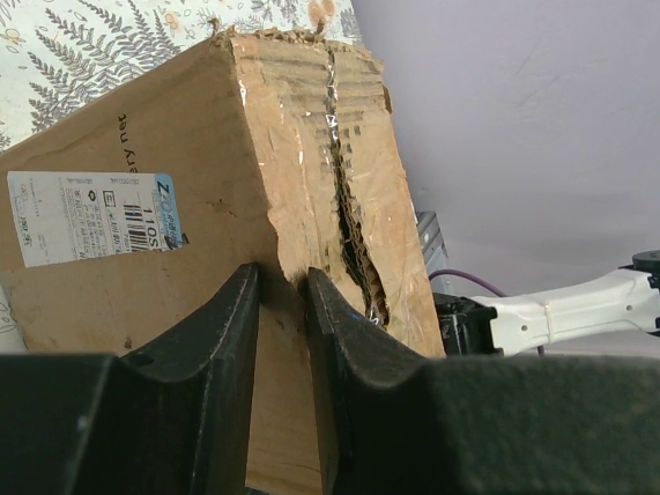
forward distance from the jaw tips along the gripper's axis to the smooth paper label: 4.5 centimetres
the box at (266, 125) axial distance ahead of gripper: 3.0 centimetres
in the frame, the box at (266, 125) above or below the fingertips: above
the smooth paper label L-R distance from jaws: left by 9.3 centimetres
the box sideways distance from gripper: left by 0.5 centimetres
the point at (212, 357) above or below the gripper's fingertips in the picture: below
